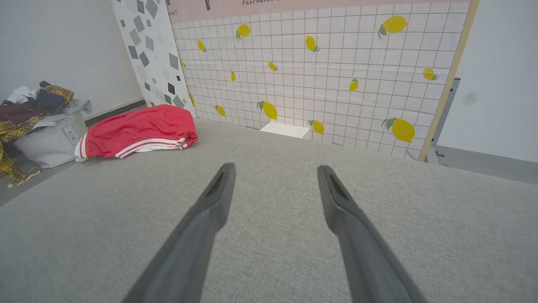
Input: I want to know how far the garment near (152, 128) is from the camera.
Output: about 46.6 cm
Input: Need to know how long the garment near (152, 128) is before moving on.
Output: about 23.2 cm
